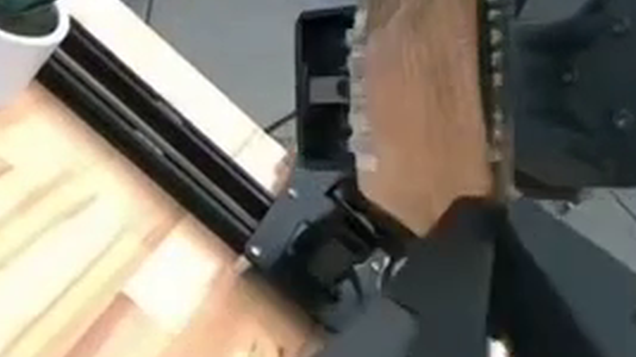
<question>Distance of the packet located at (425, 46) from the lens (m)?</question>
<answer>Approx. 0.117 m.</answer>
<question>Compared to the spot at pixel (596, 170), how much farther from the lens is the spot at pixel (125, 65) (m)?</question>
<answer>Approx. 0.519 m.</answer>
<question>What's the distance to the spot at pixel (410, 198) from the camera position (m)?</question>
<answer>Approx. 0.126 m.</answer>
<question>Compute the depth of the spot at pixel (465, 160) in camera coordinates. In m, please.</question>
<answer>Approx. 0.112 m.</answer>
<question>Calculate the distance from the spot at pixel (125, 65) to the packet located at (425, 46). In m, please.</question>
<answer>Approx. 0.631 m.</answer>
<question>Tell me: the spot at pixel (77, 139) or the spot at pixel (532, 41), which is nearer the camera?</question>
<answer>The spot at pixel (532, 41).</answer>
